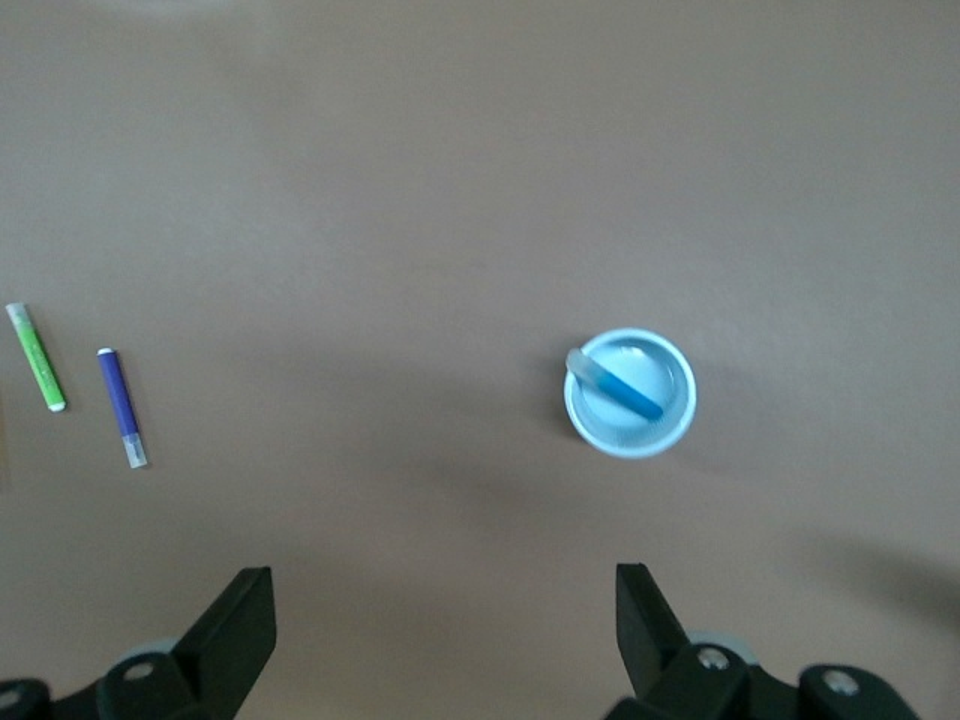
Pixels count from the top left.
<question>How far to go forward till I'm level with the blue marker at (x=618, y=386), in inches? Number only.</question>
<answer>10.8</answer>
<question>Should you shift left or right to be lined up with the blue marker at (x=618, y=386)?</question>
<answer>right</answer>
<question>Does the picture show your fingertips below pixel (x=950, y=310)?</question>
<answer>yes</answer>
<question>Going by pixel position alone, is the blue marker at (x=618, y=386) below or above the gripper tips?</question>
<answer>above</answer>
